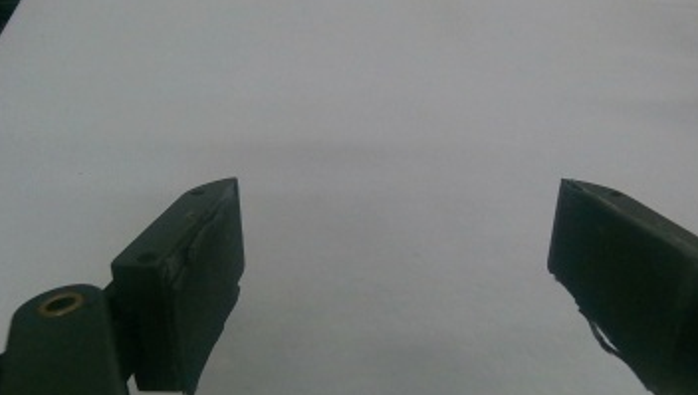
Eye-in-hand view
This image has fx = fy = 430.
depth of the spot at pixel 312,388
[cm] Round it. The spot at pixel 312,388 sits about 12 centimeters away.
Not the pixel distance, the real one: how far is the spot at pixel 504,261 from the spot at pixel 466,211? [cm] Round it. Best guess: 2 centimeters.
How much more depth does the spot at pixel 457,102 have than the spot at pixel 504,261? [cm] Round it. 4 centimeters behind.
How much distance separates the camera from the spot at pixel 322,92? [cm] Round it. It's 18 centimeters away.
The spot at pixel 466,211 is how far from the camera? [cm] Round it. Maybe 16 centimeters.
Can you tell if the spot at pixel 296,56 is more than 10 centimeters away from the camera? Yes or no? Yes
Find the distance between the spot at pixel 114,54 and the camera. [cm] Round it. It's 18 centimeters away.
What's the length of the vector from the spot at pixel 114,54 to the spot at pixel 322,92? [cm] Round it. Looks like 9 centimeters.
